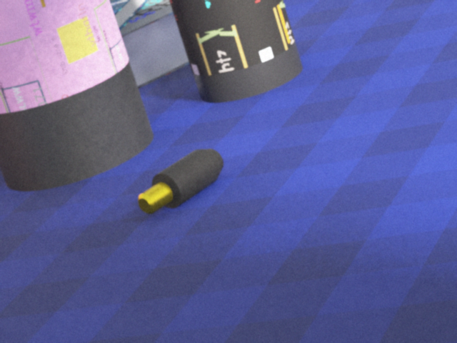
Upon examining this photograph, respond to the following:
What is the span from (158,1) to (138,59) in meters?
0.063

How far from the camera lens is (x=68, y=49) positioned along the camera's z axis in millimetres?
740

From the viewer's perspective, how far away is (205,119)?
31.09 inches

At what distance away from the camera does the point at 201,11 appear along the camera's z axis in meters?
0.793

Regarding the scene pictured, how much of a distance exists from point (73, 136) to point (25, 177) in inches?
1.30

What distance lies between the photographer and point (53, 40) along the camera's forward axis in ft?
2.417

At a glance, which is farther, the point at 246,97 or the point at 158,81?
the point at 158,81

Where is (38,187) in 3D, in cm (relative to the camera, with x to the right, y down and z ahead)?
(-8.9, 0.8, 76.0)

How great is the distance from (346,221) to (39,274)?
0.429ft

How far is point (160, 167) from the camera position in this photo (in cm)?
73.7

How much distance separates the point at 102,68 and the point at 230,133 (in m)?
0.067

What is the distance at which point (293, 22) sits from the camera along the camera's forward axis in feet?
3.039

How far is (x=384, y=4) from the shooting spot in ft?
2.956

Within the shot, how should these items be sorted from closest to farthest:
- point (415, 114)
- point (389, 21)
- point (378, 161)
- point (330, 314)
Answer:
point (330, 314) → point (378, 161) → point (415, 114) → point (389, 21)

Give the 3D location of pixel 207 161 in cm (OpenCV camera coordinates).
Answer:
(-0.9, -0.4, 68.1)

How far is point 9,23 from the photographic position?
73.2cm

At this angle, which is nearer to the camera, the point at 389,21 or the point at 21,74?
the point at 21,74
